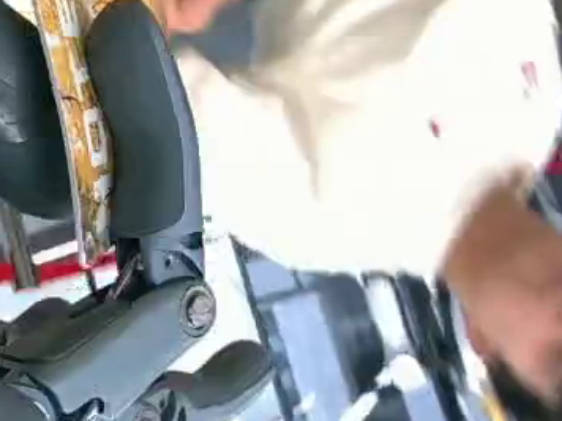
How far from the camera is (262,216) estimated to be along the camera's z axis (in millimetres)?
795

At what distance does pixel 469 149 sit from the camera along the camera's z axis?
0.832 metres

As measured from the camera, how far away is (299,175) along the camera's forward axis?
2.546 ft

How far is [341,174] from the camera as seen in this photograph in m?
0.781

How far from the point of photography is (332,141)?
772 millimetres

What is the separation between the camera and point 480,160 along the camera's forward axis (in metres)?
0.840

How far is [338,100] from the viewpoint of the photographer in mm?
775

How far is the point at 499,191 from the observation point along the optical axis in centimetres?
85.5
